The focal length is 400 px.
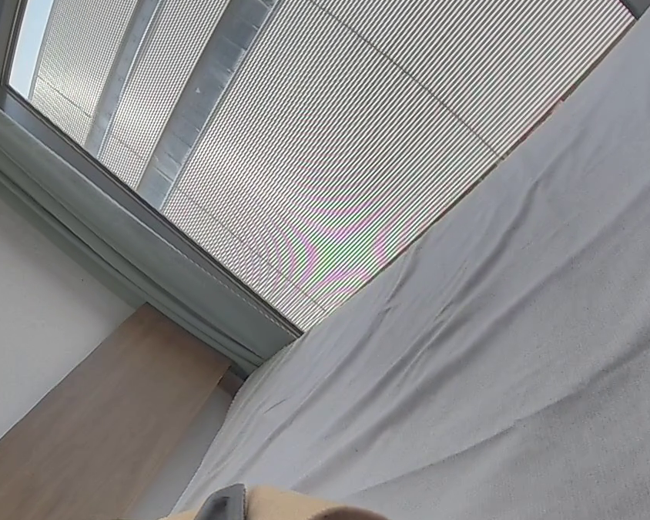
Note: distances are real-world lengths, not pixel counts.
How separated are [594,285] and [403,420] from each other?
0.26m

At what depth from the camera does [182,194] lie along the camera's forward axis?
1.29 meters

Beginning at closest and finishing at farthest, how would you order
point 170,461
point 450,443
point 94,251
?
point 450,443 < point 170,461 < point 94,251

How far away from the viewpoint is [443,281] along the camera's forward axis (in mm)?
681

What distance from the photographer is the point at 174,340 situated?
52.32 inches

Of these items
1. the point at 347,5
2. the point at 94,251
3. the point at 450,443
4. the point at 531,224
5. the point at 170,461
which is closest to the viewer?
the point at 450,443

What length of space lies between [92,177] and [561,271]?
142.6 centimetres

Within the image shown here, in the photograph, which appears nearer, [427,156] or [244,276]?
[427,156]

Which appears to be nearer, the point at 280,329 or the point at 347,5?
the point at 347,5

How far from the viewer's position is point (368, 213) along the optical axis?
1.16 meters

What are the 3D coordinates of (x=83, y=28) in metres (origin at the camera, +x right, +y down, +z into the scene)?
(-0.794, -0.822, 1.105)

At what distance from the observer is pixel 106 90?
1192 mm

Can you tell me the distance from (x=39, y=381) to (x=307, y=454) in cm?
92.5

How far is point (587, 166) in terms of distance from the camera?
523mm

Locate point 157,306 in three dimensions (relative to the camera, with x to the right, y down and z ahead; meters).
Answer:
(-0.595, 0.166, 1.335)

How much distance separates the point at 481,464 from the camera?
319 millimetres

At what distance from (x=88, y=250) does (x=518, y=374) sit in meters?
1.40

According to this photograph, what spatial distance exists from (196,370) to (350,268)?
2.068 ft

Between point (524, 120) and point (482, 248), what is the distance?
515 mm

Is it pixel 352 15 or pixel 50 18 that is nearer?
pixel 352 15

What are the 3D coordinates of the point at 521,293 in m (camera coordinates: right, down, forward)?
(0.237, 0.037, 0.464)

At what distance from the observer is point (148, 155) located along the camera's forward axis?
1264 mm

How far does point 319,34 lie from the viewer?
38.52 inches
